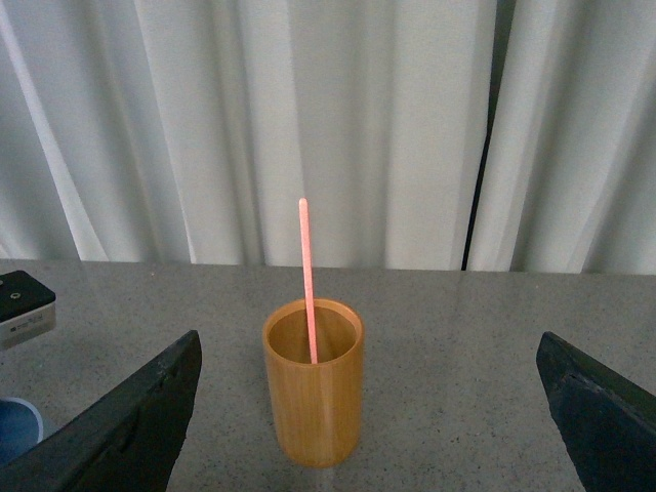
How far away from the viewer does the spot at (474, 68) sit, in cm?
approx. 48.3 cm
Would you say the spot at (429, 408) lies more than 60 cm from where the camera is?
no
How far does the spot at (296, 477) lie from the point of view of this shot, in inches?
approx. 13.8 in
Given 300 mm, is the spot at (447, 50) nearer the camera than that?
no
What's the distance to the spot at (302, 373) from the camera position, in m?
approx. 0.296 m
